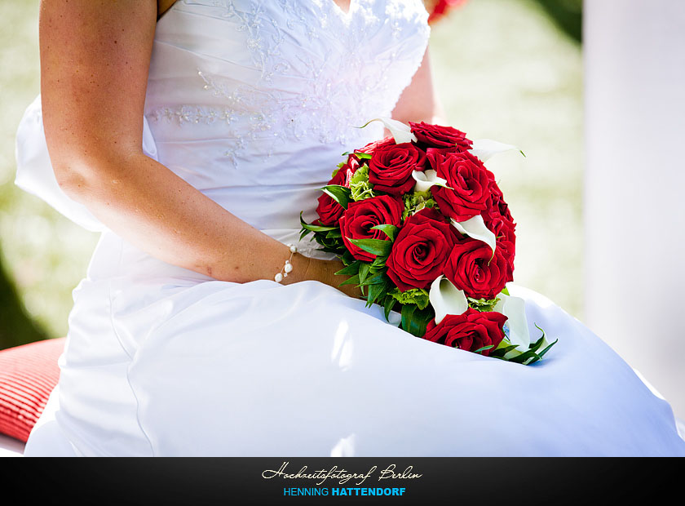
Question: Give me the direct distance from the point at (241, 360) to the bridal bouquet at (430, 238). (Unit: mm)
Answer: roughly 194 mm

Question: Which is closer to where the photo was taken from, the point at (316, 84) or the point at (593, 393)?
Answer: the point at (593, 393)

Question: So how far away from us is the bridal bouquet in this picture? (Unit: mm)
Answer: roughly 794 mm

Question: How far from the point at (87, 31) is the point at (316, 84)? (Unit: mm)
Answer: roughly 240 mm

Question: What distance is the point at (87, 31) from the camera at? (Unit: mm)
Answer: roughly 798 mm

Question: Give me the depth of the point at (241, 360). (Unit: mm)
Answer: roughly 783 mm

